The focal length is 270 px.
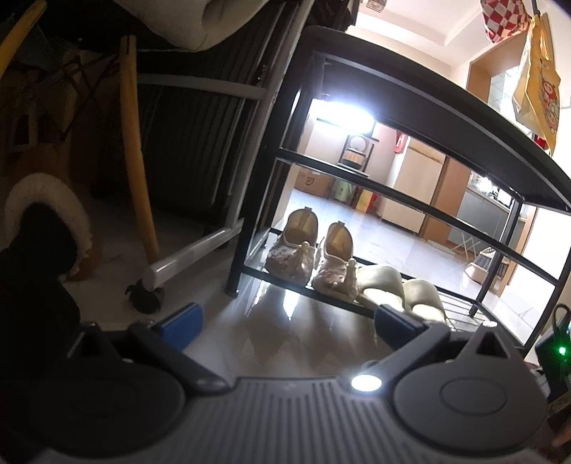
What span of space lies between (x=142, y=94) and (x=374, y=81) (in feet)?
1.76

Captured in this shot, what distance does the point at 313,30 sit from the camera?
318mm

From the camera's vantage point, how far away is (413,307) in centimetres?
45.7

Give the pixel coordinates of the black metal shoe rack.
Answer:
(421,107)

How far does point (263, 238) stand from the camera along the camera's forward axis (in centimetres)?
60.7

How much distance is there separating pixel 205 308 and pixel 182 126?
1.323 ft

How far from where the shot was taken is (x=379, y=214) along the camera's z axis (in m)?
2.68

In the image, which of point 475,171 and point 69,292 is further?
point 475,171

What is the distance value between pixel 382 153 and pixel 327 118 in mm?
780

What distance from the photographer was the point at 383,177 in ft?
9.56

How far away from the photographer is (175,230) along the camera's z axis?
60.2 centimetres

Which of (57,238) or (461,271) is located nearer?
(57,238)

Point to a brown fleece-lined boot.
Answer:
[46, 221]

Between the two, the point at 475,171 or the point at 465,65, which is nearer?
the point at 475,171

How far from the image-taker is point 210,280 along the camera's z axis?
0.47 m

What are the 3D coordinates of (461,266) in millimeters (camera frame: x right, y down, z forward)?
(1386, 187, 1766)

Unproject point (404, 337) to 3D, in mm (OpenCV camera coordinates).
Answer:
(52, 41, 103)

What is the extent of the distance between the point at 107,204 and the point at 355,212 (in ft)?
7.43

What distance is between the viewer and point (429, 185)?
243.0 cm
